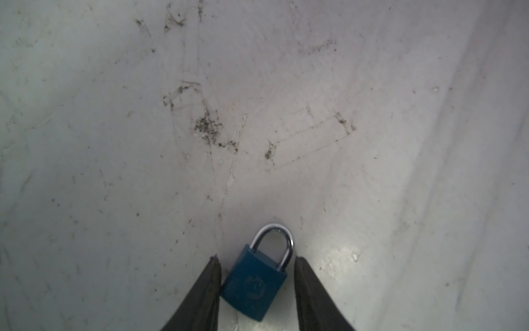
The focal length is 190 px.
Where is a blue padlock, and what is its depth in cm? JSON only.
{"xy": [253, 287], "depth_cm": 8.9}
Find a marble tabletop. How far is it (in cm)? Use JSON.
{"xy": [372, 143], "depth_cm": 10.2}
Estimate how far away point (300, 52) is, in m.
0.106
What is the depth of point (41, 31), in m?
0.107
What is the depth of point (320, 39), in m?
0.106
